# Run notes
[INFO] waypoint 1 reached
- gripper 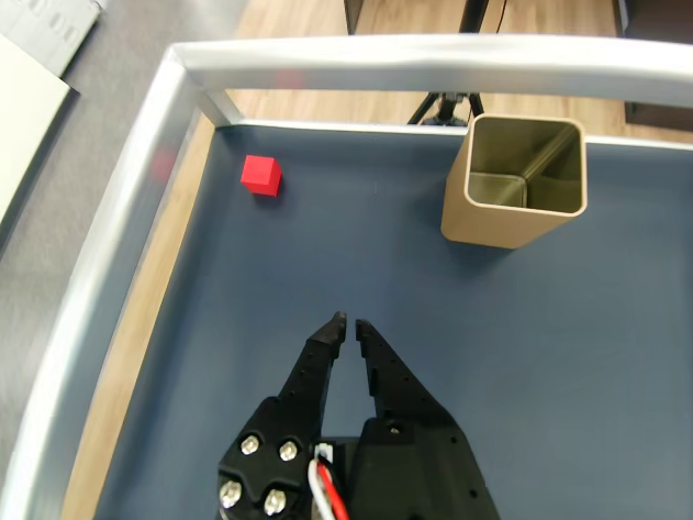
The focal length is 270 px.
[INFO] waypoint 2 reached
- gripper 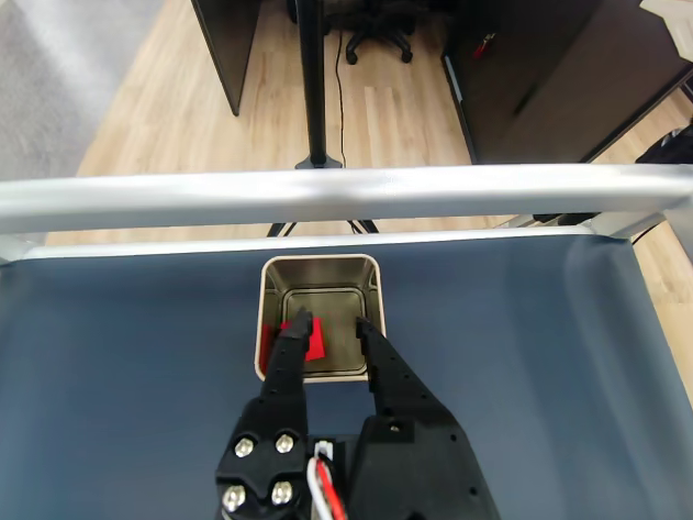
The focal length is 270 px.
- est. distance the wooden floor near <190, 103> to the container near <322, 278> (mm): 1526
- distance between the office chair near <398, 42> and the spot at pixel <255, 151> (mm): 969
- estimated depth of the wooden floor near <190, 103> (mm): 1282
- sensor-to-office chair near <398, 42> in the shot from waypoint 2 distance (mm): 1409
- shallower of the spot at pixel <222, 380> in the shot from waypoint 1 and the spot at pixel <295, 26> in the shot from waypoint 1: spot at pixel <222, 380> in the shot from waypoint 1
